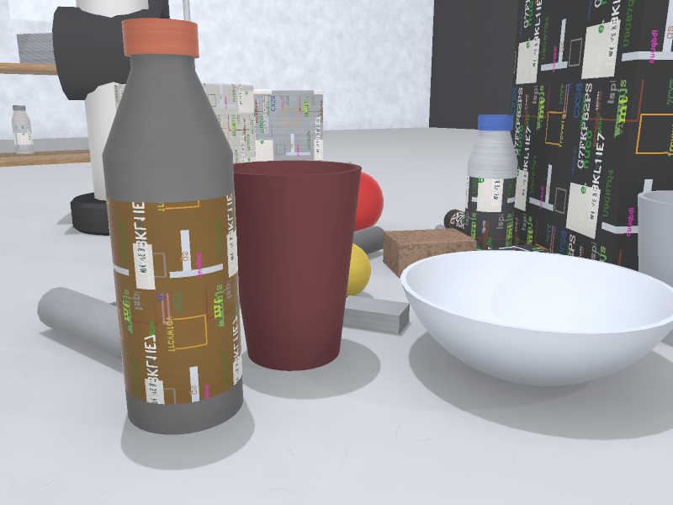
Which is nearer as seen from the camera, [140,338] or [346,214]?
[140,338]

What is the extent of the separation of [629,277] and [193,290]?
25.5 centimetres

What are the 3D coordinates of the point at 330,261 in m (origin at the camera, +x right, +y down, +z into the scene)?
(-0.003, 0.005, 0.300)

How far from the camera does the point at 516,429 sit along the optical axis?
0.258 m

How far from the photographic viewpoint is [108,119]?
2.062ft

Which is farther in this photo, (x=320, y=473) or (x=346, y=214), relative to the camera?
(x=346, y=214)

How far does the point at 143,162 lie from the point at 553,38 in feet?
1.287

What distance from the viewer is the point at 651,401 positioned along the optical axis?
0.929 ft

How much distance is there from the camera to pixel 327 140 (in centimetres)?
231.0

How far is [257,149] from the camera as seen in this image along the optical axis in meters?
0.559

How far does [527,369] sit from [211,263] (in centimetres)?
15.4

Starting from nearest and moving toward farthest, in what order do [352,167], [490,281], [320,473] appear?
[320,473]
[352,167]
[490,281]

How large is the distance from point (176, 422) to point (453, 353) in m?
0.141

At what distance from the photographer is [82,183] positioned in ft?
3.482

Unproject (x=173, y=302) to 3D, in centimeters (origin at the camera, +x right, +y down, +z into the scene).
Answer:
(-6.8, 2.1, 23.8)

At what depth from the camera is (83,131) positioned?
251.4cm

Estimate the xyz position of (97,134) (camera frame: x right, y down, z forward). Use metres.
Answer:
(-0.266, -0.131, 0.637)

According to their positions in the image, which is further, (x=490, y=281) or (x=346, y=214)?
(x=490, y=281)

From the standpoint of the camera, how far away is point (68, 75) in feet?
1.983

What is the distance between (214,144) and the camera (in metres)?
0.237

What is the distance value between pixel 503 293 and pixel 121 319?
24.2 cm

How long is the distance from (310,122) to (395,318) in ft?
0.890

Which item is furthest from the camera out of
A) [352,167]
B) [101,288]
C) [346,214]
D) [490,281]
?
[101,288]
